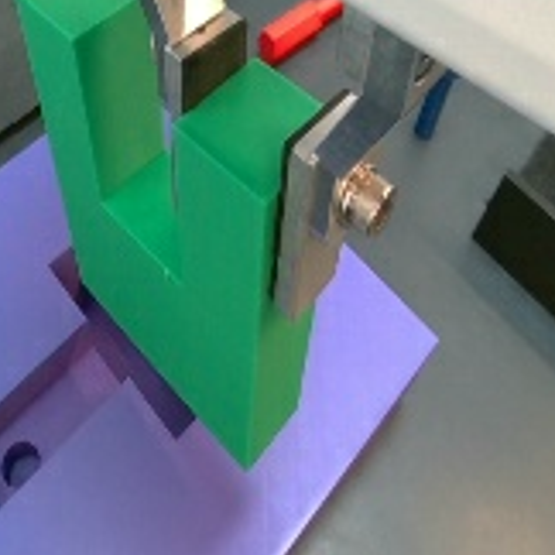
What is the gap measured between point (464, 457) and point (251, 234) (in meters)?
0.244

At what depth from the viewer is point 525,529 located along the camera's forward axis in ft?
1.024

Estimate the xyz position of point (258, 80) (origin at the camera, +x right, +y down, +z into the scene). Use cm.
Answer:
(-0.5, -3.9, 14.6)

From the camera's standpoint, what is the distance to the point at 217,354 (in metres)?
0.170

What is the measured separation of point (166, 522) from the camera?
22.9cm

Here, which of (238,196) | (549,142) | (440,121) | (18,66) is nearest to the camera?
(238,196)

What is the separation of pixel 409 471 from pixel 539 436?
0.284ft

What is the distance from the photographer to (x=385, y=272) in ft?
1.248

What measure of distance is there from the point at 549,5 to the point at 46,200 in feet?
0.932

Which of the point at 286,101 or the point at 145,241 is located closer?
the point at 286,101

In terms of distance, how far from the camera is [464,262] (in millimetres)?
395

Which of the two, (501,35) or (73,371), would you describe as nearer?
(501,35)

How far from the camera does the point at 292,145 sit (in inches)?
4.76

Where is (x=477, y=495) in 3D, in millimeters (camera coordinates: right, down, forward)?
(115, 95, 317)

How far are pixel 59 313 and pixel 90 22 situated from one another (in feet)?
0.470

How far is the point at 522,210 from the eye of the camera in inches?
14.55

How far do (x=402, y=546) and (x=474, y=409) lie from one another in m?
0.086

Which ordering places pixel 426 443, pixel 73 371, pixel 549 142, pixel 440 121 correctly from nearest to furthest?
pixel 73 371 → pixel 426 443 → pixel 549 142 → pixel 440 121

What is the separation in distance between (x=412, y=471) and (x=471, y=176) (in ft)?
0.646

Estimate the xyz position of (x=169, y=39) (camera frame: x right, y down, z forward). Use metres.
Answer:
(-0.026, -0.043, 0.131)

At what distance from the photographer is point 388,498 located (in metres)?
0.308

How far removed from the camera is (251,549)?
0.230m

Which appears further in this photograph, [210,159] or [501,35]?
[210,159]
